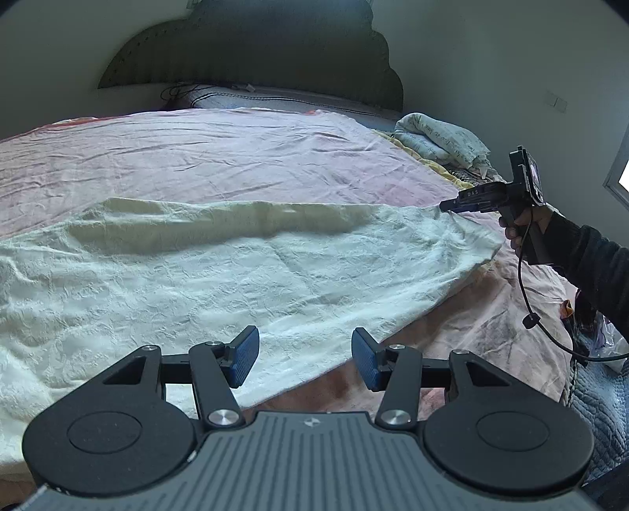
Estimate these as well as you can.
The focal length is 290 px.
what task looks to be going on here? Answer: spreading a pale cloth over a bed
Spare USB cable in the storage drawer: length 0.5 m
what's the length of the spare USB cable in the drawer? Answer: 0.5 m
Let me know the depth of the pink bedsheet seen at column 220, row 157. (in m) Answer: 0.456
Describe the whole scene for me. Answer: A bedroom seen from a wrist or gripper camera, with dark gripper fingers along the bottom edge. A bed with a scalloped headboard is covered in a pink sheet, and a pale cloth is spread across it. On the right, a person in a dark sleeve holds a black cabled device against a corner of the pale cloth.
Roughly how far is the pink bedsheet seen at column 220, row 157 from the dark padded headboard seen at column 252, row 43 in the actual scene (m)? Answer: 1.168
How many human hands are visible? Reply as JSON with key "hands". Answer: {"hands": 1}
